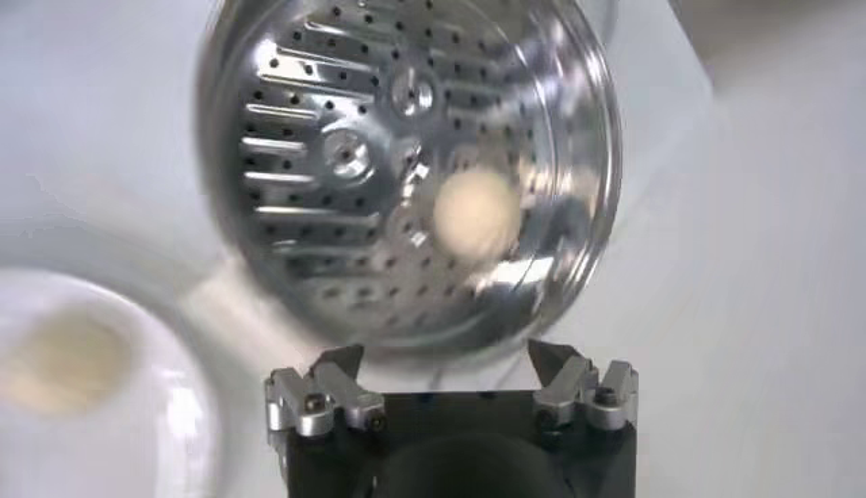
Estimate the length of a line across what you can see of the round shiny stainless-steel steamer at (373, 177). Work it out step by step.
Actual span: about 28.8 cm
Edge pixels: (206, 177), (619, 177)
Apparent span = 619 - 206 = 413 px
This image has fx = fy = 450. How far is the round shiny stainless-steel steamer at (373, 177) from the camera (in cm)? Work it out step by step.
Depth = focal length * actual span / apparent span = 450 * 28.8 / 413 = 31.4 cm
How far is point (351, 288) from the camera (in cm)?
32.5
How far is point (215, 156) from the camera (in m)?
0.266
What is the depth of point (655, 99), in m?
0.646
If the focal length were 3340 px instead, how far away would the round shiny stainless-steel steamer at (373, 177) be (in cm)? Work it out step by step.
Depth = focal length * actual span / apparent span = 3340 * 28.8 / 413 = 232.9 cm
